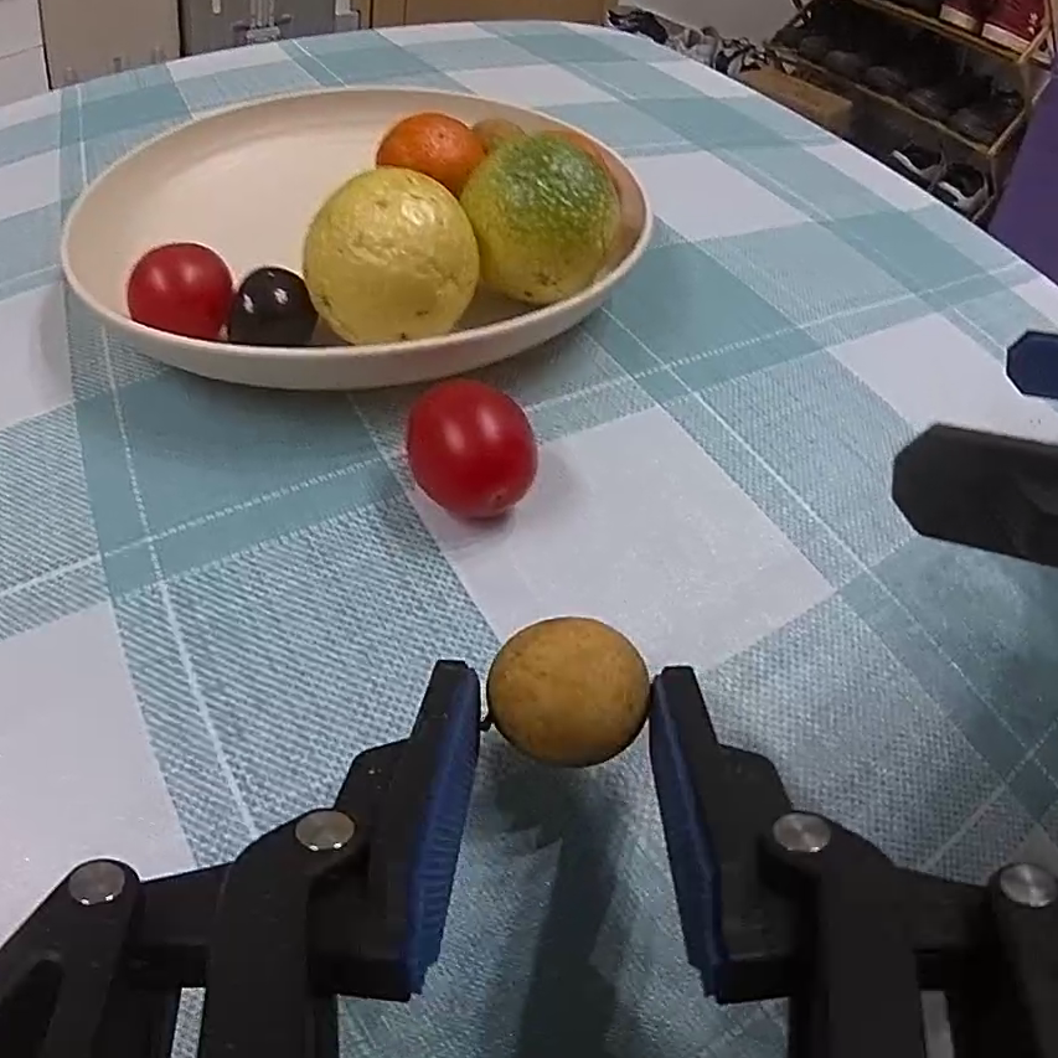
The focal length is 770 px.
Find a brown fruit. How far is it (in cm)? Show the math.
Position in the image: (567, 682)
Edge pixels: (488, 692), (649, 692)
Apparent size = 649 - 488 = 161 px
Actual size ≈ 2.5 cm
Depth = focal length · actual size / apparent size = 770 · 2.5 / 161 = 12.0 cm
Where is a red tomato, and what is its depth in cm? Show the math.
Position in the image: (470, 442)
Edge pixels: (454, 381), (488, 517)
Apparent size = √((488 - 454)² + (517 - 381)²) = 140 px
Actual size ≈ 3.1 cm
Depth = focal length · actual size / apparent size = 770 · 3.1 / 140 = 17.1 cm
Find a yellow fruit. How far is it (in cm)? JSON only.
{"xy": [387, 257], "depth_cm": 17.5}
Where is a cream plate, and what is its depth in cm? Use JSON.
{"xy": [243, 177], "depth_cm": 26.4}
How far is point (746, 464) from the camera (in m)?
0.20
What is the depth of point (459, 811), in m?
0.10
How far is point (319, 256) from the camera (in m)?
0.18
